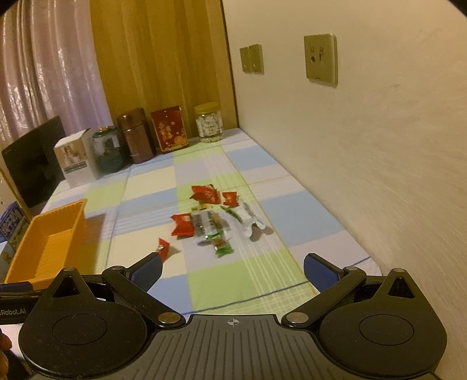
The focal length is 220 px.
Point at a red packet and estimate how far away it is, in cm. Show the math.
Position in the image: (184, 226)
Opposite edges: (182, 213), (182, 236)
Span in pixels = 236 - 213 = 23 px
Physical span: about 4.6 cm
Depth = focal length * physical span / span in pixels = 220 * 4.6 / 23 = 44.0 cm
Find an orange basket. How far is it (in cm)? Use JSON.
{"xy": [49, 247], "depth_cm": 43.8}
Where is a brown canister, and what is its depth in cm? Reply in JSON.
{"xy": [133, 126], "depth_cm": 69.4}
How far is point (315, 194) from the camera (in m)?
0.467
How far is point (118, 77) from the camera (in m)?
0.651
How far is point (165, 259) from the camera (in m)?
0.383
